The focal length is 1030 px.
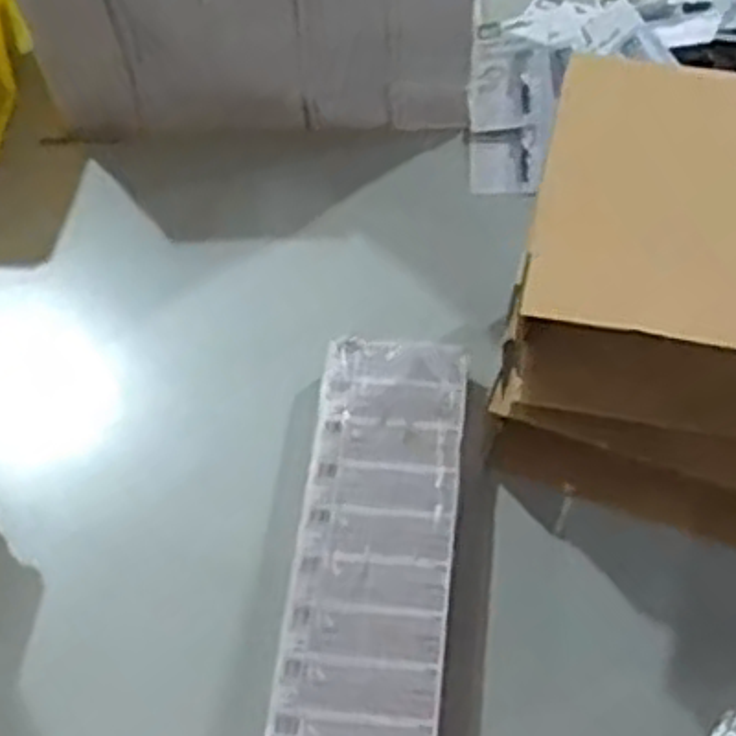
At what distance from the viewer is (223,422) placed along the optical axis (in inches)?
31.80

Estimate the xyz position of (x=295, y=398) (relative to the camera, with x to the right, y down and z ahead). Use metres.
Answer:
(-0.055, 0.026, 0.804)

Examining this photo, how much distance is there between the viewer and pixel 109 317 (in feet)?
2.92

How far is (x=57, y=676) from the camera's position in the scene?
0.73 metres

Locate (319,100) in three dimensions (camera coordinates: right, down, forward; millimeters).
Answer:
(-42, -240, 970)

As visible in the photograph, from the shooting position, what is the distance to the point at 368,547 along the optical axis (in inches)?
28.20

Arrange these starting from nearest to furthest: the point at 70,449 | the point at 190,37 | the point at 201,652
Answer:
the point at 201,652 → the point at 70,449 → the point at 190,37

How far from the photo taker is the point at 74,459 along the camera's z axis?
2.699 feet

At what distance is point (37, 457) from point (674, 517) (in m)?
0.49

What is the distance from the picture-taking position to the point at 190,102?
973 millimetres

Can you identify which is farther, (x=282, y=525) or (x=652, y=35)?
(x=652, y=35)

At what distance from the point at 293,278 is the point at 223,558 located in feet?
0.82

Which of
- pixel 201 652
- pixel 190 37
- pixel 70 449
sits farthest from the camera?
pixel 190 37

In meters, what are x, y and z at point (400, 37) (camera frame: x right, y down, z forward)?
(0.030, -0.282, 0.920)

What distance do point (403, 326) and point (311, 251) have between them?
0.384 feet

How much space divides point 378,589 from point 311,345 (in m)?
0.22

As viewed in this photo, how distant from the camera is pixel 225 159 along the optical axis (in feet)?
3.33

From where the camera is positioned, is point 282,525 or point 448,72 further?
point 448,72

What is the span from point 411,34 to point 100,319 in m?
0.36

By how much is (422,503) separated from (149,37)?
480mm

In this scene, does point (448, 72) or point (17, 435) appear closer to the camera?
point (17, 435)

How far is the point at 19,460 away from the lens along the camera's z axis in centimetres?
82.6

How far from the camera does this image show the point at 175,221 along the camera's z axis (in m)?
1.05
